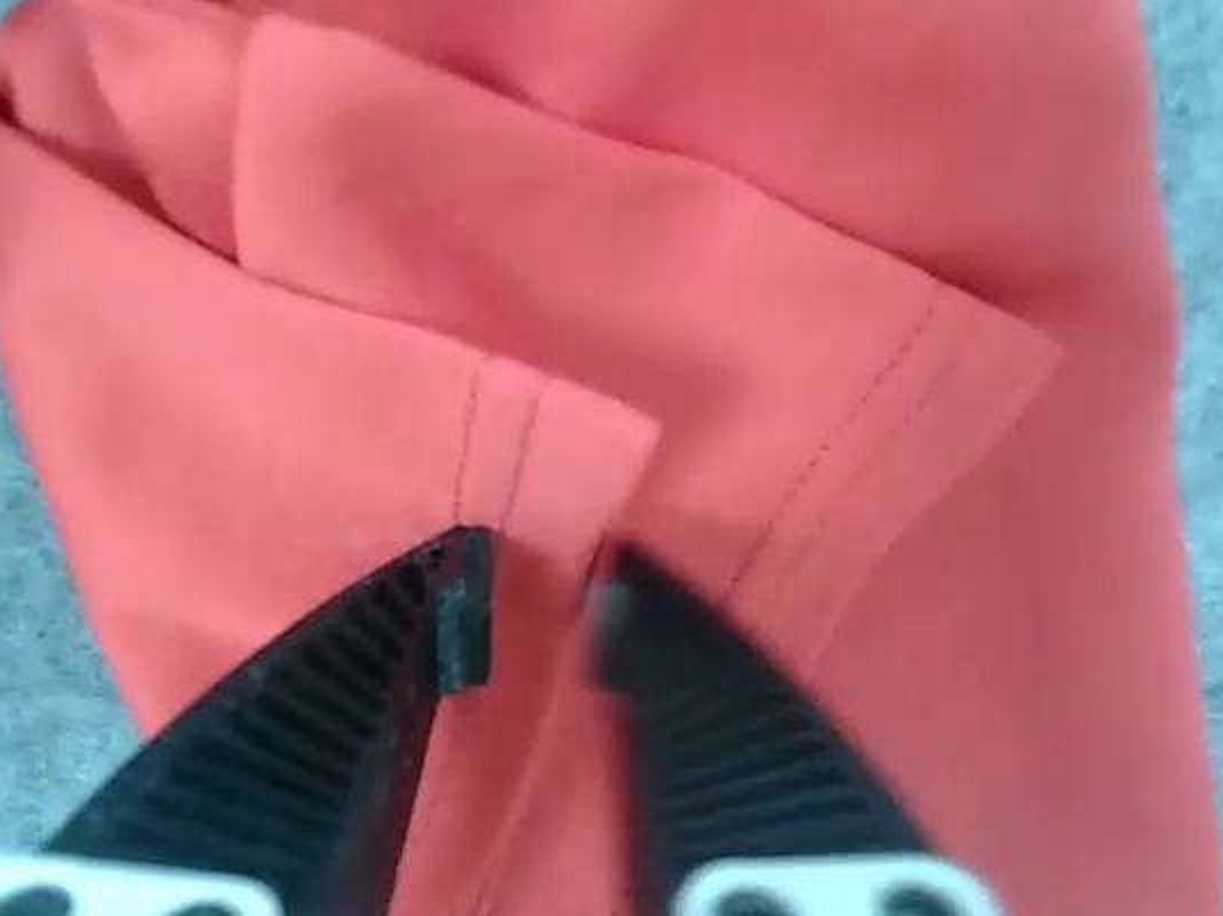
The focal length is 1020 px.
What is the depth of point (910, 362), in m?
0.134
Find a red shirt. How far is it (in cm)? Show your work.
Pixel: (562, 260)
Endpoints: (12, 393), (1169, 393)
Span in the image = 1169 - 12 = 1157 px
True span ≈ 15.1 cm
Distance from the camera = focal length × true span / span in the image = 1020 × 15.1 / 1157 = 13.3 cm
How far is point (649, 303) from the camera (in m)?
0.130
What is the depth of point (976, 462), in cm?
13.8
